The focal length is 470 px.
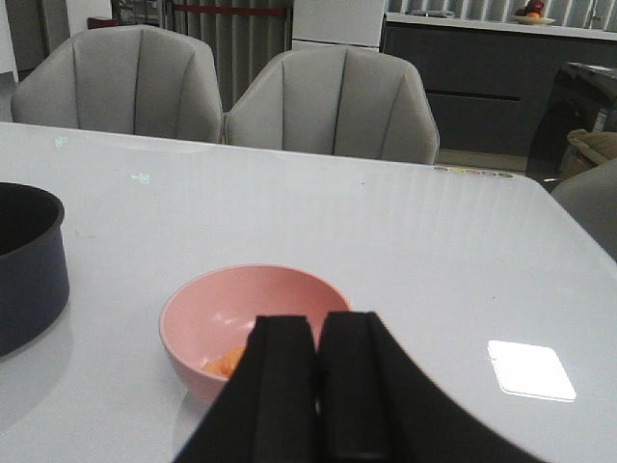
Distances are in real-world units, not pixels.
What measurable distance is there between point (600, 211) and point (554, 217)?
0.102m

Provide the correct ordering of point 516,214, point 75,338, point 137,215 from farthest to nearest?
point 516,214 > point 137,215 > point 75,338

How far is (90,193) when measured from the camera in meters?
0.647

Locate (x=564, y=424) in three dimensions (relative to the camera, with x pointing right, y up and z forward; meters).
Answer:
(0.185, -0.149, 0.349)

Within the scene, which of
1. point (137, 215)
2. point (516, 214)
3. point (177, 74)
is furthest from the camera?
point (177, 74)

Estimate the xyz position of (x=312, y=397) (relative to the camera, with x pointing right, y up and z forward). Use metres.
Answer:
(0.000, -0.032, 0.086)

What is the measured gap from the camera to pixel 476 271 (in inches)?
21.08

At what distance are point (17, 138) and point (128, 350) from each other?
628 mm

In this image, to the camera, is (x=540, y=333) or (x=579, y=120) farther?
(x=579, y=120)

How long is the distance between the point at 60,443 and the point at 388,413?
0.995 ft

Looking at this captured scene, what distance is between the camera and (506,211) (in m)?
0.689

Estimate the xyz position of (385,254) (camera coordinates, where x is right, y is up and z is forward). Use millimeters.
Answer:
(86, -38, 553)

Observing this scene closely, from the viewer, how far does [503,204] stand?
0.714 meters

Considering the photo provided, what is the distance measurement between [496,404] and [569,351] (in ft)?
0.368

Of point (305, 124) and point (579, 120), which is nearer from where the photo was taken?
point (305, 124)

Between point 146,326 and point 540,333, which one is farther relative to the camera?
point 540,333

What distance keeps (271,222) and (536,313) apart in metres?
0.319

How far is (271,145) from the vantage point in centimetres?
110.0

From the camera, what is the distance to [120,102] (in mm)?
1142

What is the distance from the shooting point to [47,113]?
1.072 meters

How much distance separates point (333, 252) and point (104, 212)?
0.965 ft

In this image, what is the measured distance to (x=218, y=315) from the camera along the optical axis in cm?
38.6

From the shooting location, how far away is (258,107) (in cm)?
106.8
